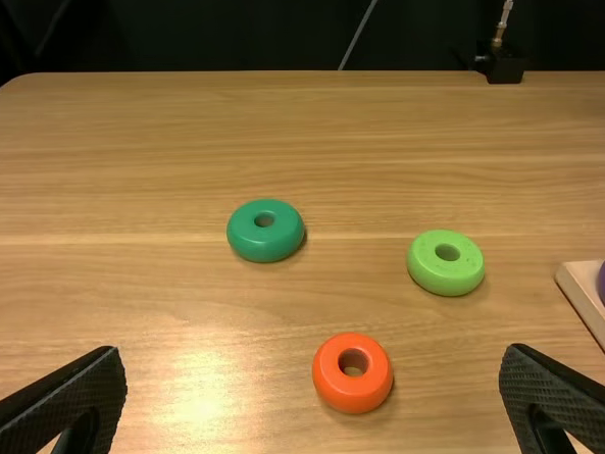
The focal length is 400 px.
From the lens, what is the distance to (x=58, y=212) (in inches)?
13.33

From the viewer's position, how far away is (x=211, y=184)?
14.44 inches

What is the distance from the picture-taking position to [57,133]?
442mm

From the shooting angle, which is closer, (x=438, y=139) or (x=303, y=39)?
(x=438, y=139)

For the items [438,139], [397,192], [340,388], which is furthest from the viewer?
[438,139]

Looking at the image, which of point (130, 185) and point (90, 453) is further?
point (130, 185)

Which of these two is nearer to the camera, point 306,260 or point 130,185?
point 306,260

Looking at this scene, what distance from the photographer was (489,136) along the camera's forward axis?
433 millimetres

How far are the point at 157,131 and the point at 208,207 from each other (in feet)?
0.514

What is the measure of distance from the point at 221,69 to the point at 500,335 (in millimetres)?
534

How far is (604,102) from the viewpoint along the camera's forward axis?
0.498m

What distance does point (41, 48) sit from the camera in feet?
1.919

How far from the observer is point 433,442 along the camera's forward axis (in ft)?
0.648

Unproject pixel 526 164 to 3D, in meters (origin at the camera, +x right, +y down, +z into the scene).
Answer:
(0.222, -0.062, 0.390)

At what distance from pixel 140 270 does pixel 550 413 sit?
273 millimetres

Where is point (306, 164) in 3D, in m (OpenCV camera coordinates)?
(0.004, -0.061, 0.392)

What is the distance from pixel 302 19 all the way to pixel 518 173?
37.3 centimetres

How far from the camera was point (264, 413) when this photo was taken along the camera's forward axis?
0.210 metres

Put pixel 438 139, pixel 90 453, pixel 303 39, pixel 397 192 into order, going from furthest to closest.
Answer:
pixel 303 39 > pixel 438 139 > pixel 397 192 > pixel 90 453

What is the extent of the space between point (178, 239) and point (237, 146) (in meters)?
0.144

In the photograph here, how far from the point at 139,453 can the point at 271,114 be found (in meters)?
0.372

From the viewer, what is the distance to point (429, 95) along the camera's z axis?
514 millimetres

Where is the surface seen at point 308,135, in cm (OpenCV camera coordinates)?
(0.7, -10.0, 43.6)
